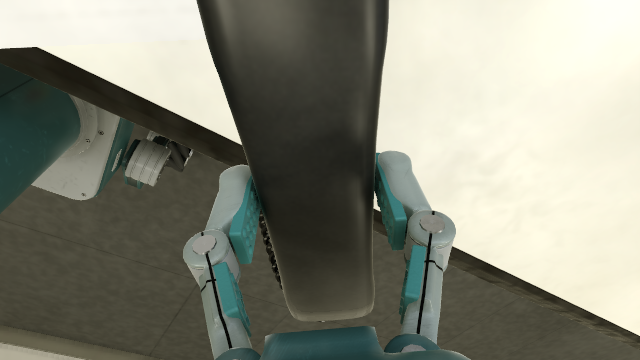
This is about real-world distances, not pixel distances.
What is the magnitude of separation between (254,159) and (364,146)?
3.3 cm

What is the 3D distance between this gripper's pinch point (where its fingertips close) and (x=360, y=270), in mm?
42

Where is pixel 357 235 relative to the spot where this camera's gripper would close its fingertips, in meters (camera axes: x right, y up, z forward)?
(0.015, -0.017, 0.001)

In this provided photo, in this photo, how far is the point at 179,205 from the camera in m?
1.273

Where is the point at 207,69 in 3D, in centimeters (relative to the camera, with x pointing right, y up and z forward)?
(-7.9, 7.7, 23.2)

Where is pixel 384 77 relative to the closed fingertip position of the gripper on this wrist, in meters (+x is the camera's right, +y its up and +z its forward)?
(0.048, 0.078, 0.121)

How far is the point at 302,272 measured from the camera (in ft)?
0.444

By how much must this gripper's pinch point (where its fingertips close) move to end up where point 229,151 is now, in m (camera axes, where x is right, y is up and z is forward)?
(-0.074, 0.027, 0.154)

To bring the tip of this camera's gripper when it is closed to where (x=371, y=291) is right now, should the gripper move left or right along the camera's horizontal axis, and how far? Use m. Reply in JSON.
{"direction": "right", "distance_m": 0.025}

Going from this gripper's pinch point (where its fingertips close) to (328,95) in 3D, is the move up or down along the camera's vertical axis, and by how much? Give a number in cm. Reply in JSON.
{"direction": "up", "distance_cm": 2.5}

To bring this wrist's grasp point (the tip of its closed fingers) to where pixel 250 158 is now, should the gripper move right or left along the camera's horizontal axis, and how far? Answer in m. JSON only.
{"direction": "left", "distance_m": 0.020}

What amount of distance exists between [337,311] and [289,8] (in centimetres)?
13.9

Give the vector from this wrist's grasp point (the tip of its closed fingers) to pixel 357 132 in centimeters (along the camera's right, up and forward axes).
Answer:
(1.2, 1.7, -2.6)

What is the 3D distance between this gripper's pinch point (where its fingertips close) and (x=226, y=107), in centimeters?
15.8

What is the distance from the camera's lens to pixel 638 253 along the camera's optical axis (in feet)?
1.243

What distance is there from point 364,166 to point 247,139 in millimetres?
36

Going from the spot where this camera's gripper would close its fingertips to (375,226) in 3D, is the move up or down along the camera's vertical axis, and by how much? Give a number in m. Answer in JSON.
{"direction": "down", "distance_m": 0.045}

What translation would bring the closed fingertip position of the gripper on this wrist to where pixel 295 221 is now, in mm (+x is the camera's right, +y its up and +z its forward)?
(-7, -11, -6)

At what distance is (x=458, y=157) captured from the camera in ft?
0.941

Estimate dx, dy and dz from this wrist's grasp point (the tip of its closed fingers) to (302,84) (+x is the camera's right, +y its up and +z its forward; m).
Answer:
(-0.003, 0.028, -0.035)
